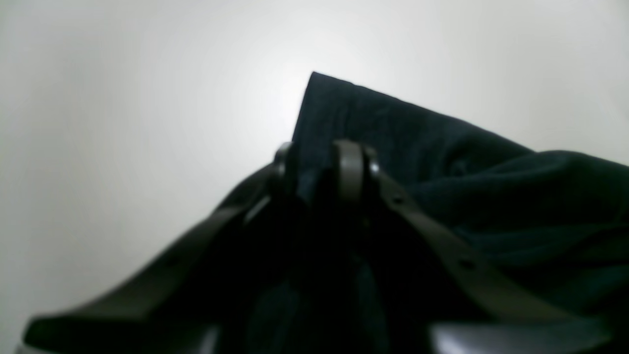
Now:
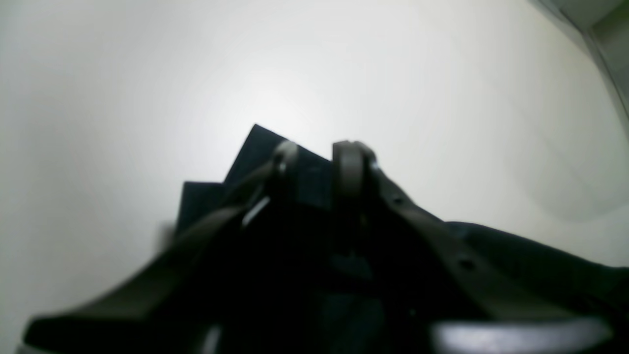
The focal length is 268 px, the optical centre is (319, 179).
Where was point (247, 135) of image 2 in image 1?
[307, 84]
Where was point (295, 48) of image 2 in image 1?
out of view
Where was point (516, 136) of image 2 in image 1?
[619, 47]
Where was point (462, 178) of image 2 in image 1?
[551, 103]
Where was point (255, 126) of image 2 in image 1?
[314, 73]
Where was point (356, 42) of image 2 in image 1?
out of view
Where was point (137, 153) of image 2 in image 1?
[214, 111]
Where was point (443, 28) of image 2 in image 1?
out of view
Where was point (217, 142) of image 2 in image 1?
[283, 93]
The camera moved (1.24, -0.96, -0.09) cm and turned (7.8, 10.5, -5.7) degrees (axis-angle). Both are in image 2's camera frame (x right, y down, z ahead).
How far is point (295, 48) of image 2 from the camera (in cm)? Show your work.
Match in image 1: out of view, so can't triangulate
Estimated depth ≈ 18.7 cm
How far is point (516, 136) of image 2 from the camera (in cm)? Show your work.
Match in image 1: (619, 47)
Lens distortion: too large to triangulate
Estimated depth ≈ 26.3 cm
